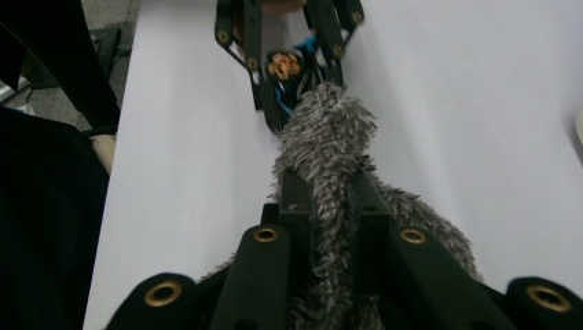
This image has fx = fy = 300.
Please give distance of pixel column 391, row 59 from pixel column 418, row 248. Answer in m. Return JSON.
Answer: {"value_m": 0.219}
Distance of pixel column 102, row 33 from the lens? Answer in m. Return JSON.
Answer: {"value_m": 1.281}
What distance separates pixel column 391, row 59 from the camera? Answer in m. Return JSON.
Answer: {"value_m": 0.249}
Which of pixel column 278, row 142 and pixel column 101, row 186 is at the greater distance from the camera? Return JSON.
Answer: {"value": "pixel column 101, row 186"}
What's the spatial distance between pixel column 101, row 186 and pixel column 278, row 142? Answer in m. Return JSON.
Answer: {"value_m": 0.209}
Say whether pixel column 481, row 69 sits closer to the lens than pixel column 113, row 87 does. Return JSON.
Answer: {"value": true}
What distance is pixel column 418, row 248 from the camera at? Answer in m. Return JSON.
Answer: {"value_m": 0.065}
